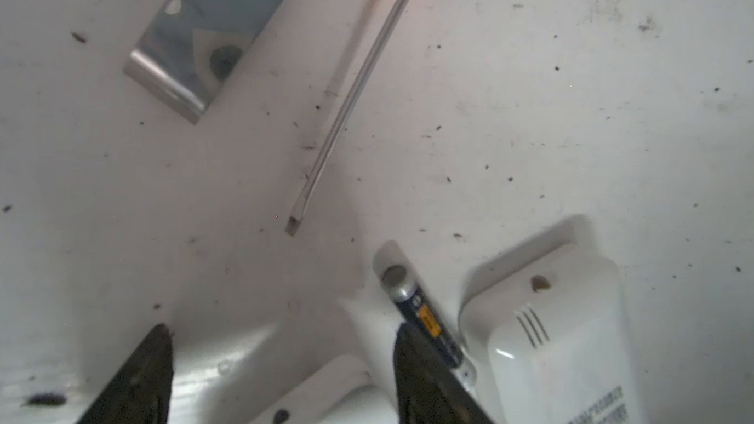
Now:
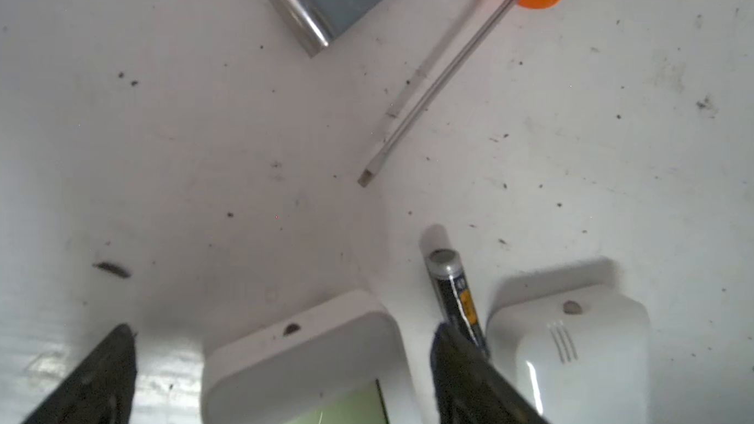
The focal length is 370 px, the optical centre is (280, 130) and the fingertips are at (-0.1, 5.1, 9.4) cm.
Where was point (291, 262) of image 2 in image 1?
[238, 330]
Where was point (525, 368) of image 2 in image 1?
[498, 357]
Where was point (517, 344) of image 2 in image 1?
[487, 338]
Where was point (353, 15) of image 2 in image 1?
[227, 65]
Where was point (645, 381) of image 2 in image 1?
[622, 333]
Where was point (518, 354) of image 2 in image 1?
[490, 347]
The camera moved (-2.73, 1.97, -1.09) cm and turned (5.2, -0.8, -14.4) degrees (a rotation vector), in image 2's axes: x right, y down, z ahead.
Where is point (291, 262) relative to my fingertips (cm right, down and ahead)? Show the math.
In image 1: (238, 330)
Lens distortion: small
With the camera's turn undone = (238, 330) rotated by (-5.2, 0.8, 14.4) degrees = (186, 357)
Parallax in x = 186 − 291 = -105 px
Pixels from centre = 186 − 280 = -94 px
Depth = (focal length × move right − pixels from centre × move ahead) ÷ parallax = (370 × (-2.73) − (-94) × (-1.09)) ÷ (-105) = (-1010.1 − 102.46) ÷ (-105) = -1112.56 ÷ (-105) = 10.6 cm
Right of the camera ≈ 0.3 cm
Down from the camera ≈ 3.5 cm
Offset = (right, down, depth) − fingertips = (0.3, 3.5, 10.6) − (-0.1, 5.1, 9.4) = (0.4, -1.6, 1.2) cm
Between the fingers? no
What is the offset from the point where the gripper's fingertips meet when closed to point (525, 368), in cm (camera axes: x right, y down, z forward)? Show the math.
In image 1: (498, 357)
Lens distortion: small
With the camera's turn undone = (498, 357) rotated by (-5.2, 0.8, 14.4) degrees = (448, 461)
Parallax in y = 461 − 368 = 93 px
Pixels from centre = 461 − 130 = 331 px
Depth = (focal length × move down − pixels from centre × move ahead) ÷ parallax = (370 × 1.97 − 331 × (-1.09)) ÷ 93 = (728.9 − (-360.79)) ÷ 93 = 1089.69 ÷ 93 = 11.7 cm
Right of the camera ≈ 7.8 cm
Down from the camera ≈ 7.1 cm
Offset = (right, down, depth) − fingertips = (7.8, 7.1, 11.7) − (-0.1, 5.1, 9.4) = (7.9, 2.0, 2.3) cm
Between the fingers? no
